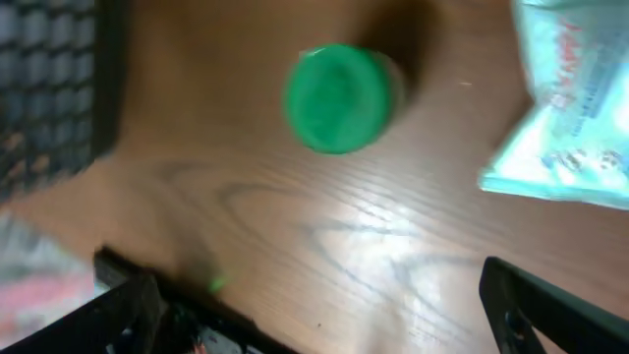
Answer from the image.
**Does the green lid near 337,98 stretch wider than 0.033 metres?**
Yes.

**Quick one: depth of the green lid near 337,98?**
Around 18.3 centimetres.

